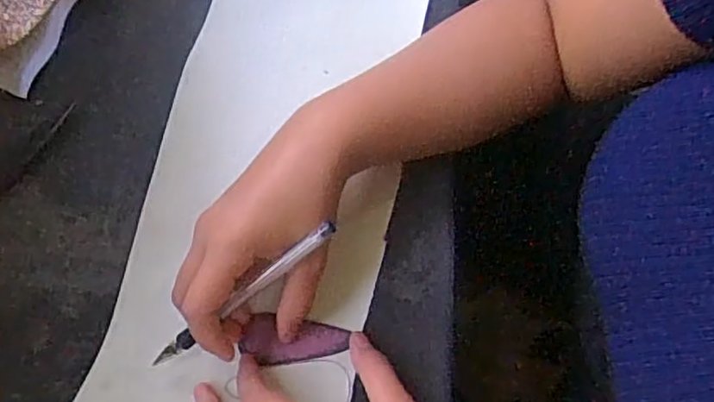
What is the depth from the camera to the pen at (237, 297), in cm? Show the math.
Edges: (152, 365), (334, 226)
True size across the view ≈ 12.6 cm
Size in pixels = sqrt((334 - 152)^2 + (365 - 226)^2) = 229 px
Focal length ≈ 620 px
Distance = focal length * true size / size in pixels = 620 * 12.6 / 229 = 34.1 cm
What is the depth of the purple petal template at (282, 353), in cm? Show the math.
Edges: (243, 330), (347, 349)
True size across the view ≈ 6.4 cm
Size in pixels = sqrt((347 - 243)^2 + (349 - 330)^2) = 106 px
Distance = focal length * true size / size in pixels = 620 * 6.4 / 106 = 37.4 cm
